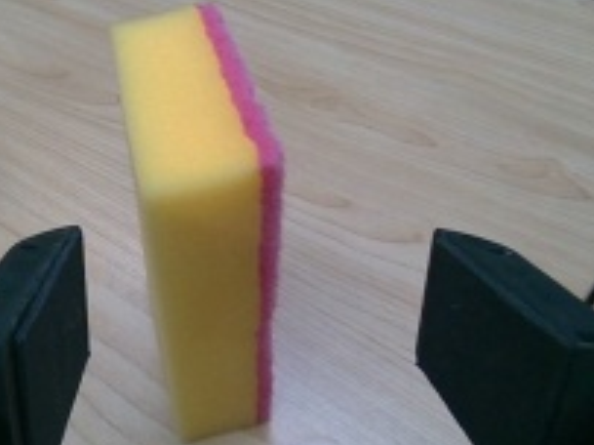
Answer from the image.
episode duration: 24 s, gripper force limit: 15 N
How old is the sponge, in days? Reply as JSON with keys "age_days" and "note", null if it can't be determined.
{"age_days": null, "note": "can't tell the sponge's age from a photo"}
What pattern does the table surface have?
light wood grain
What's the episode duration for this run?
The episode duration is 24 s.
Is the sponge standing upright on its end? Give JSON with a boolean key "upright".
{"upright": true}
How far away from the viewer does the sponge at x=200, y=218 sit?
12.9 cm.
